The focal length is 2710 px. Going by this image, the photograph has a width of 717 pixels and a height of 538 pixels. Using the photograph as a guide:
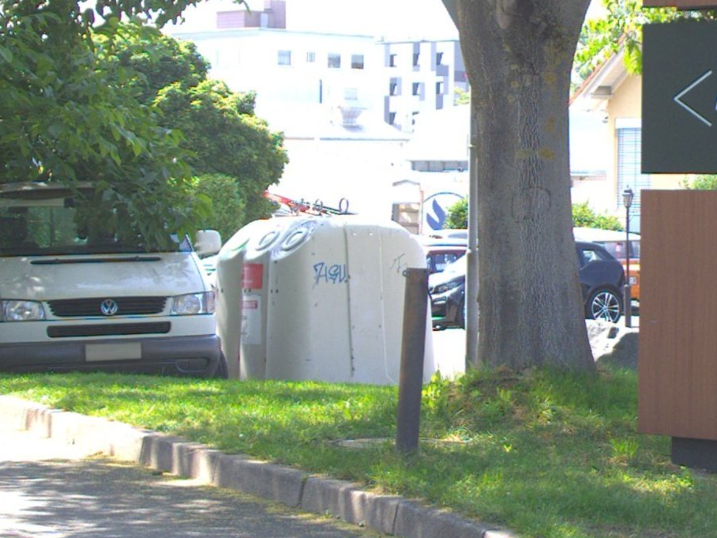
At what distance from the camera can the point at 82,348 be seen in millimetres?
19681

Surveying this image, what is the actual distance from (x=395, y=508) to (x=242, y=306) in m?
12.3

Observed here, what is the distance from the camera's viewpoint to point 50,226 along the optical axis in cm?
2174

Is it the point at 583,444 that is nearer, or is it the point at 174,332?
the point at 583,444

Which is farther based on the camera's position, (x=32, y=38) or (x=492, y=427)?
(x=32, y=38)

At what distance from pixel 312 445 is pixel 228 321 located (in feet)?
25.2

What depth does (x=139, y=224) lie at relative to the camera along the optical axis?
67.0 ft

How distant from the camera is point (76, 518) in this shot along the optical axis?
37.3ft

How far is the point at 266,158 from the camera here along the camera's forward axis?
209 ft

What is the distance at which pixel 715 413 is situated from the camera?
11815 mm

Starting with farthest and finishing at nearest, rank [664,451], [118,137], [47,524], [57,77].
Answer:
[57,77]
[118,137]
[664,451]
[47,524]

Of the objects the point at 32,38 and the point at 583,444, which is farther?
the point at 32,38

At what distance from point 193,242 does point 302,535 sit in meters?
9.95

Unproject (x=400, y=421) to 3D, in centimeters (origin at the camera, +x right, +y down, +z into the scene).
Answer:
(21, 75, 1332)

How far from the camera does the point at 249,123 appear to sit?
62.9 m

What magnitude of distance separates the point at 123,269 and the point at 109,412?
553 centimetres

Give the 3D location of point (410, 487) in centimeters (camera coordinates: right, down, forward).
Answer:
(21, 88, 1099)

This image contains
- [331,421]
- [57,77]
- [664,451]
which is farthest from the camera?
[57,77]

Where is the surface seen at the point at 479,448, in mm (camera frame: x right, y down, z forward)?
(546, 799, 12132)

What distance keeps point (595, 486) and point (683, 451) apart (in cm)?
193

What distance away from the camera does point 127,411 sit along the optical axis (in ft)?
47.0

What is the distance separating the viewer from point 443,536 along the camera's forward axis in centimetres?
1029

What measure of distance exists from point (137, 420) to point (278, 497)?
2378 mm
